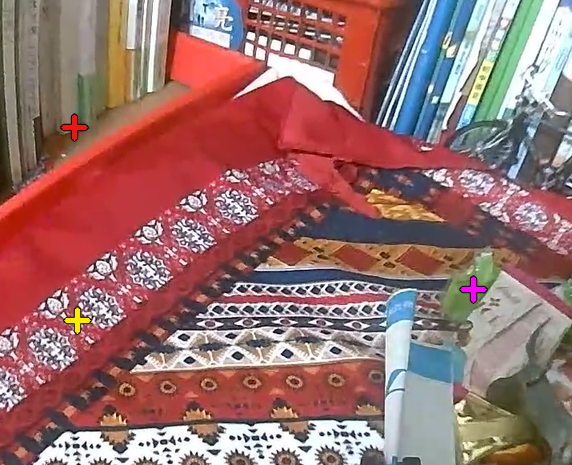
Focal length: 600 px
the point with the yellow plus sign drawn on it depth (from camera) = 0.328 metres
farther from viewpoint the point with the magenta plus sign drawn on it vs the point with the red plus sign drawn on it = the point with the red plus sign drawn on it
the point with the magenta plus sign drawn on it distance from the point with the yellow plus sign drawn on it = 0.232 metres
